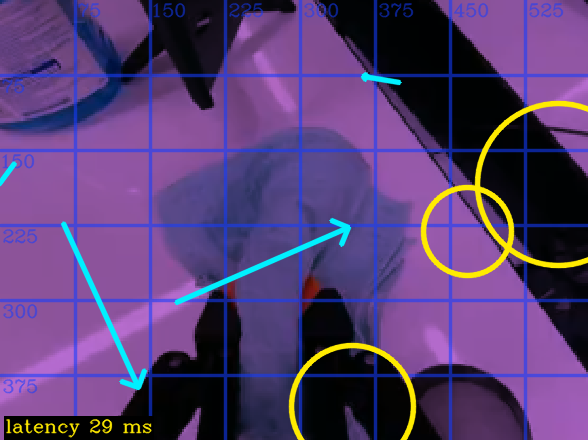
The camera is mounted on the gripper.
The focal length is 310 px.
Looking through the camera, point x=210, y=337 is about 0.11 m away.
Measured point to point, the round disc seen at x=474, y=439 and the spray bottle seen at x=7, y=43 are 0.36 m apart.
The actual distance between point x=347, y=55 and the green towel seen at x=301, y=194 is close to 0.17 m.
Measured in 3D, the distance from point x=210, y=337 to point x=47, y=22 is 0.19 m.
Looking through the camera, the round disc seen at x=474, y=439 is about 0.20 m away.
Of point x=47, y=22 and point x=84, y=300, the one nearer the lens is point x=47, y=22.
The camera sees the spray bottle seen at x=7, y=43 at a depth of 0.16 m.
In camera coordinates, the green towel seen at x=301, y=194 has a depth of 0.16 m.
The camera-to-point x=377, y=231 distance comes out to 0.20 m.
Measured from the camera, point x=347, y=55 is 0.26 m away.
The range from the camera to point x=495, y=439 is 0.20 m.
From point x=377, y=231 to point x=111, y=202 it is 0.19 m.
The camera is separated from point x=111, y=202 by 0.22 m.
